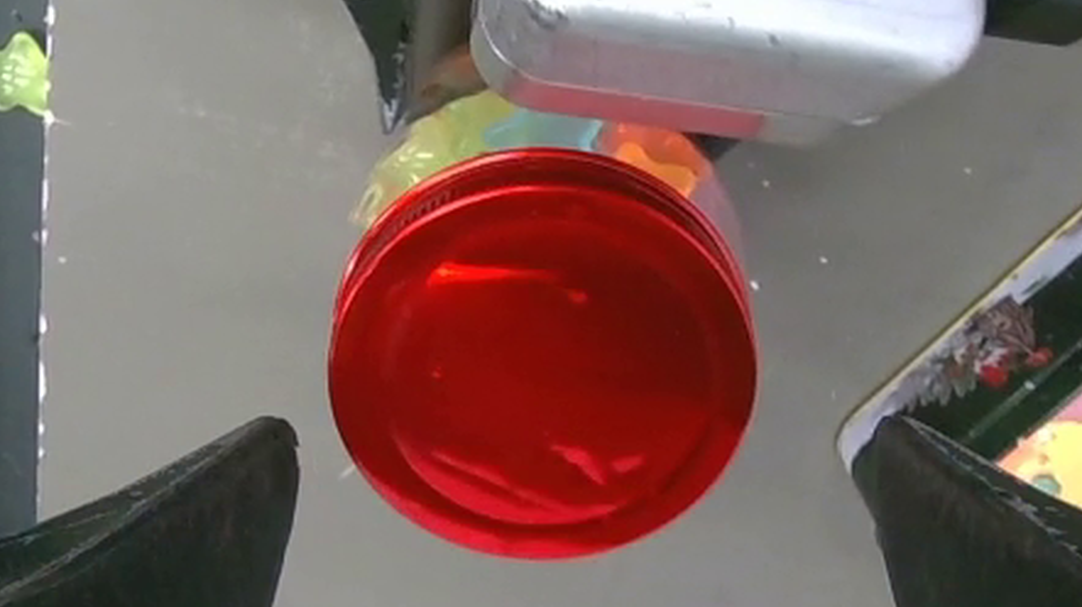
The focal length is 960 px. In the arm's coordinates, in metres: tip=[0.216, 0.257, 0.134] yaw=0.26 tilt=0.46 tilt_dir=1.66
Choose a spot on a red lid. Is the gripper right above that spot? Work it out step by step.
Red lid: at (544, 370)
Where the gripper would land: (582, 446)
Offset right in the image ≈ -0.006 m
Offset up in the image ≈ 0.016 m
Image right, in the arm's axes = (cos(yaw), sin(yaw)) = (cos(0.26), sin(0.26)) = (0.966, 0.257)
Image up, in the arm's axes = (-sin(yaw), cos(yaw)) = (-0.257, 0.966)
Move = offset right × image right + offset up × image up = -0.006 × (0.966, 0.257) + 0.016 × (-0.257, 0.966) = (-0.010, 0.014) m
Target = tip + move = (0.216, 0.257) + (-0.010, 0.014) = (0.206, 0.271) m
Distance to move = √((-0.010)² + 0.014²) = 0.017 m
Lined up (within 0.02 m)? 0.017 < 0.02, so yes
